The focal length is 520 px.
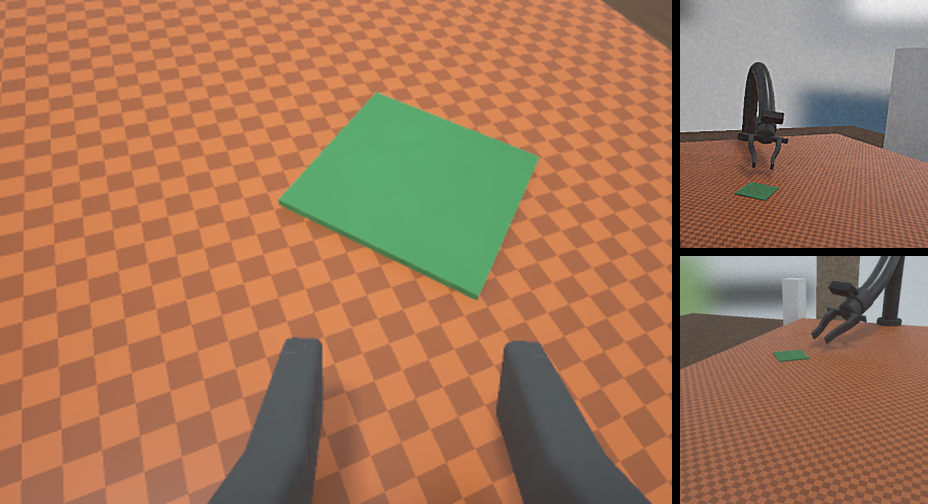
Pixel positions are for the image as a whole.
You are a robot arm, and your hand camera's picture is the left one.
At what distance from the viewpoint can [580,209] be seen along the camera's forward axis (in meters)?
0.19

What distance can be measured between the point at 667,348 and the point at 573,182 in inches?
2.80

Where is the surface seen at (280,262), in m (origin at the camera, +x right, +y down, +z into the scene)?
(-0.018, 0.003, 0.172)

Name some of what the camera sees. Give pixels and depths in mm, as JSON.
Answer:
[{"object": "tile", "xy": [417, 191], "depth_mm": 189}]

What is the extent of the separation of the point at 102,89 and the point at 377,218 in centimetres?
13.3

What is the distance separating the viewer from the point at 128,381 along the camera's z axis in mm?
148

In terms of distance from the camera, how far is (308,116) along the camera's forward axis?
215mm

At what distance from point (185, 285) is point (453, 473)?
0.09m

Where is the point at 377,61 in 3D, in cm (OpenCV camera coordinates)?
(2.0, -9.4, 24.2)

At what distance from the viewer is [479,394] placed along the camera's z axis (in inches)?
5.85

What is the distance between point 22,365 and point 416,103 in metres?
0.17

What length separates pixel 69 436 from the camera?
0.459 ft

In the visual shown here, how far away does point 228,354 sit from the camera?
0.15 meters

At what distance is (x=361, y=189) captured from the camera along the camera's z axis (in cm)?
18.8

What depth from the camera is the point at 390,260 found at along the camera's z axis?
174 mm
